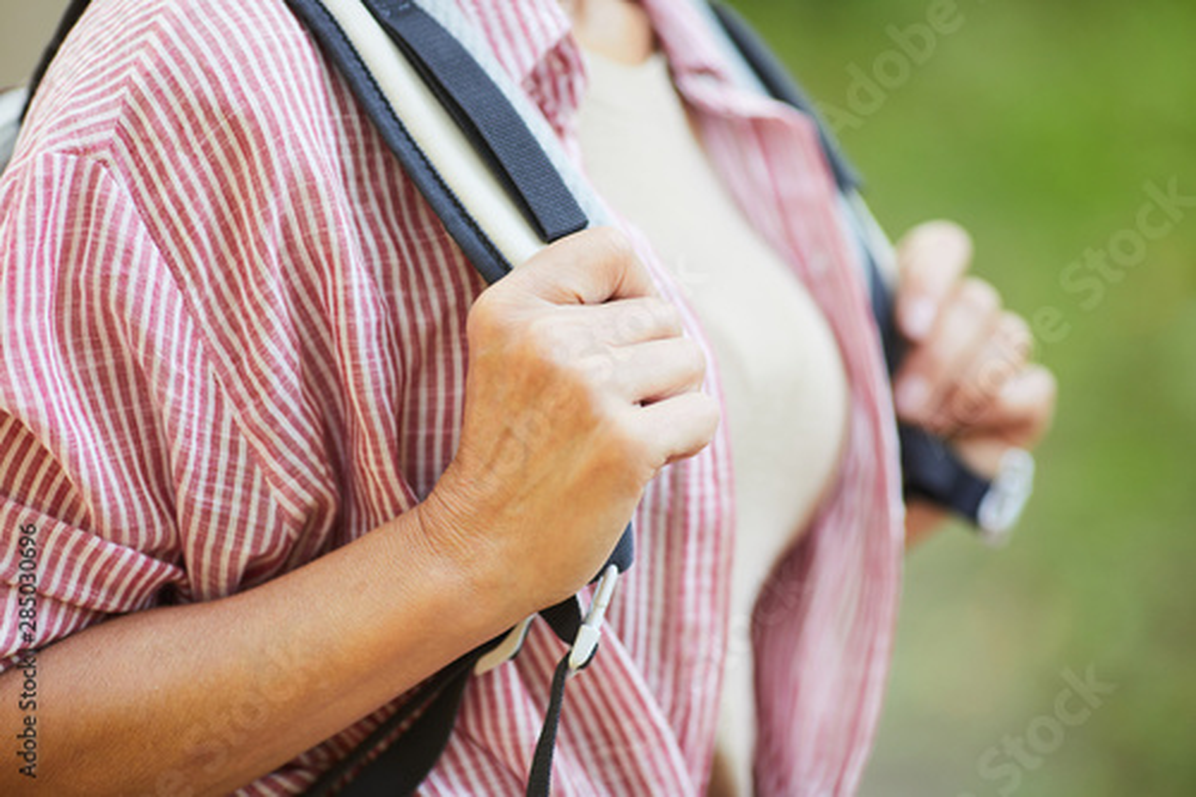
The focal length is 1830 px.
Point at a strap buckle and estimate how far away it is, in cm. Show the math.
Location: (594, 621)
Edges: (575, 671), (613, 566)
Span in pixels = sqrt((613 - 575)^2 + (671 - 566)^2) = 112 px
True span: about 2.9 cm
Distance from the camera = focal length * true span / span in pixels = 1830 * 2.9 / 112 = 47.4 cm
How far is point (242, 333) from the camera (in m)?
0.46
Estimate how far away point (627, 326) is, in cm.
47.1
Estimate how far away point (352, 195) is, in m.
0.48
